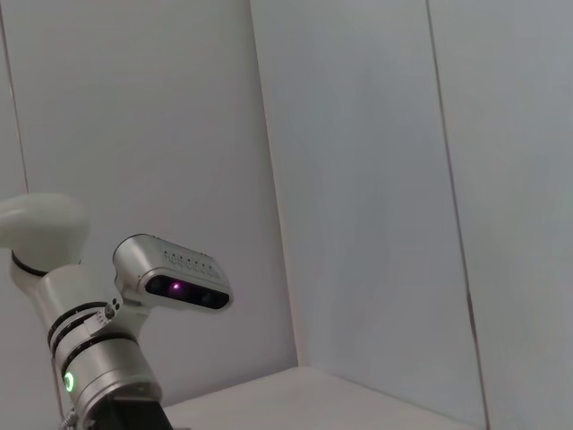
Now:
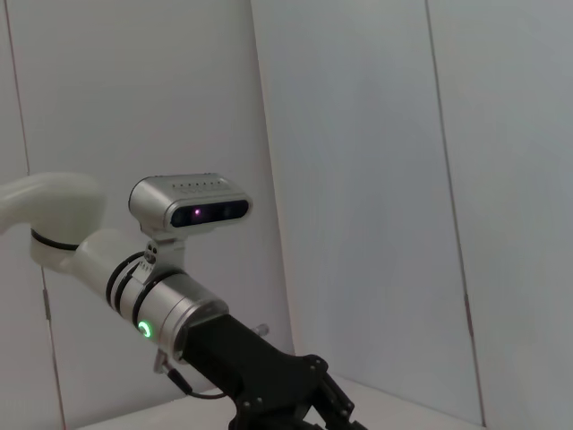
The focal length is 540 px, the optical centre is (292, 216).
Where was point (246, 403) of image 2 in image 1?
moved
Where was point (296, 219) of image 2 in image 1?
[296, 218]
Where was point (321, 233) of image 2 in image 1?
[321, 231]
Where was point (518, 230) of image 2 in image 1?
[521, 228]
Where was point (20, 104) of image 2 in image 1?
[12, 105]
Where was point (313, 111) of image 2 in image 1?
[311, 107]
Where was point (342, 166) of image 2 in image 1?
[341, 163]
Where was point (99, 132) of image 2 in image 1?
[94, 132]
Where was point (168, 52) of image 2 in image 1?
[163, 49]
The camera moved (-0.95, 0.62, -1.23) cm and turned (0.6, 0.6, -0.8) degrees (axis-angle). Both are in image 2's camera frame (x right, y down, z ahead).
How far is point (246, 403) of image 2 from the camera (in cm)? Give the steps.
Same point in image 1: it moved, so can't triangulate
Depth ≈ 30.8 cm
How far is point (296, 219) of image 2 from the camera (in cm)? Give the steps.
Same point in image 1: (296, 218)
Lens distortion: small
Without the rotation = (296, 218) rotated by (-0.6, -0.6, 0.8) degrees = (290, 224)
Shift in x = 290 - 296 = -6 px, too small to triangulate
Depth ≈ 81.3 cm
